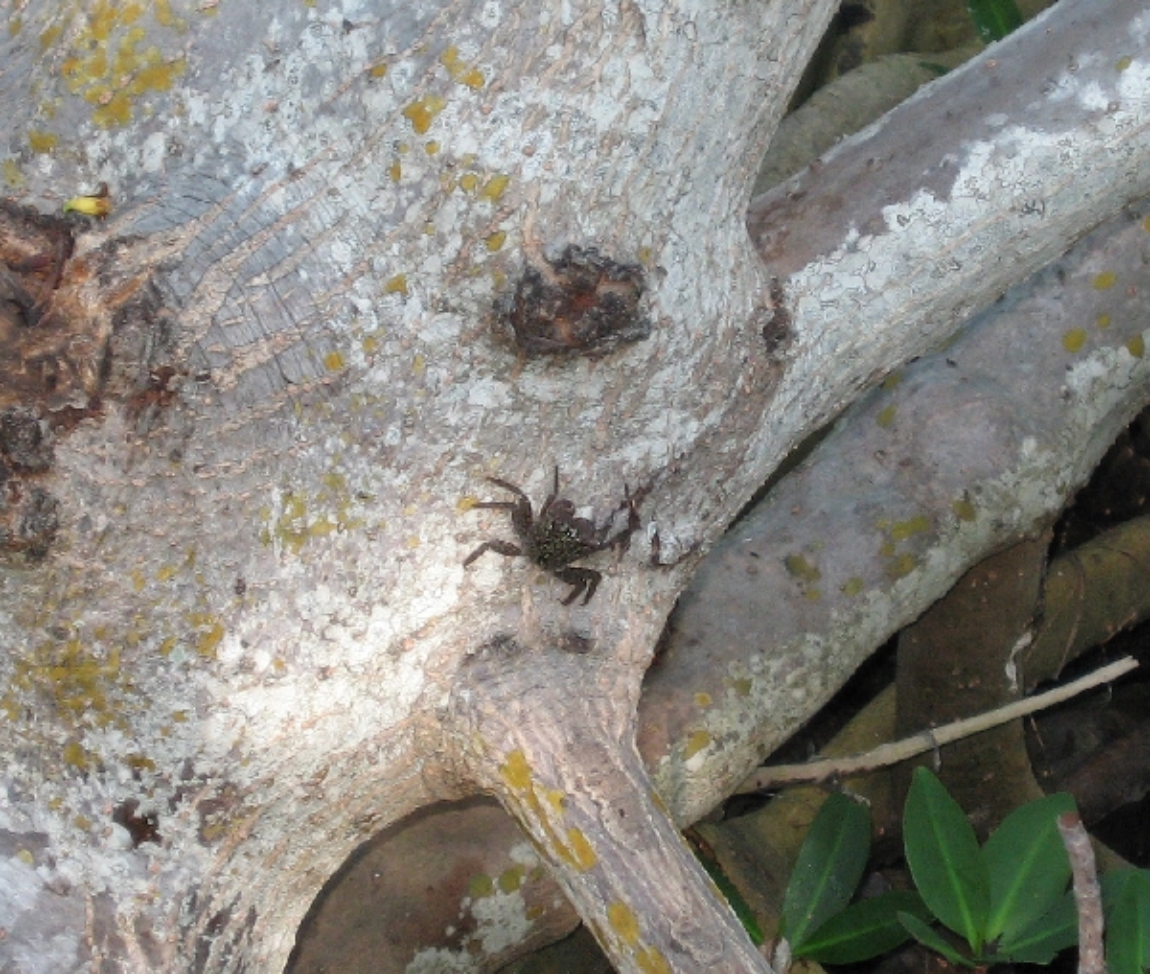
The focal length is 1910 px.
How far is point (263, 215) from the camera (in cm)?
57.8
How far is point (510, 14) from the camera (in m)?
0.581
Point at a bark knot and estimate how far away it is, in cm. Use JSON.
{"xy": [575, 305], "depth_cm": 59.0}
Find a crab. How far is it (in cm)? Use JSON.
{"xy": [558, 535], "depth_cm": 62.6}
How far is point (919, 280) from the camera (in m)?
0.668
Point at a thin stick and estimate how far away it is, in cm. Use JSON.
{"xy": [926, 737], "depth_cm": 89.9}
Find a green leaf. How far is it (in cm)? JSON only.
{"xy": [945, 859], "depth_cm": 79.7}
